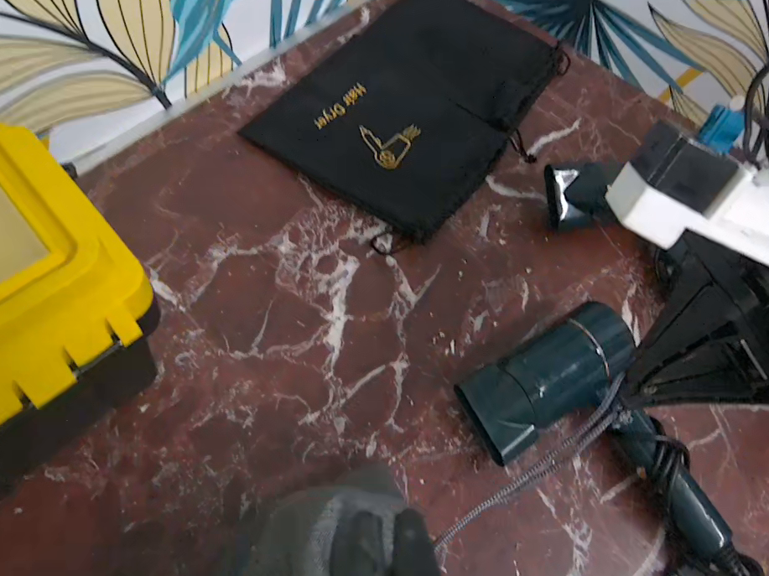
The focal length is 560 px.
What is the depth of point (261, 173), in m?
0.618
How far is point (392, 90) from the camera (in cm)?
70.7
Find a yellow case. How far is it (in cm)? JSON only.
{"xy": [10, 276], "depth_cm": 32.2}
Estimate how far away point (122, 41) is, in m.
0.581
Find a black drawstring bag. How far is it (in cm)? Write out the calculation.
Location: (396, 126)
Edges: (338, 49), (498, 158)
Size in the image = sqrt((498 - 338)^2 + (158 - 49)^2) = 194 px
Real size ≈ 24.6 cm
Distance from the camera = focal length * real size / size in the image = 560 * 24.6 / 194 = 71.0 cm
